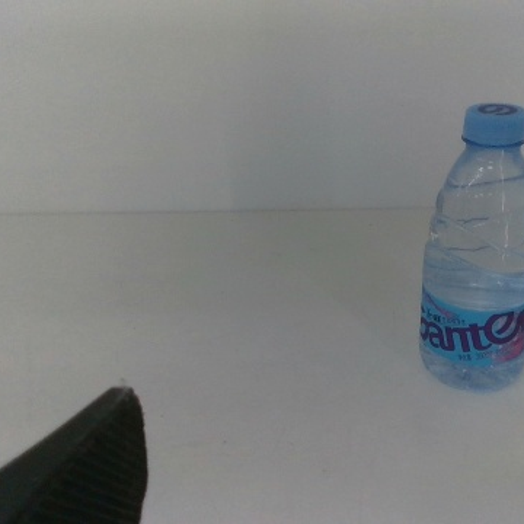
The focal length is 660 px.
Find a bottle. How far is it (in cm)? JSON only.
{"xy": [482, 245], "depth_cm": 36.2}
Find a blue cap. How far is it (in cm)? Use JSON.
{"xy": [495, 121], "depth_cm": 33.7}
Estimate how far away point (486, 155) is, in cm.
34.8
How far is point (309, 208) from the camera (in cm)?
64.6
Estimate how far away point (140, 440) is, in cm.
11.7
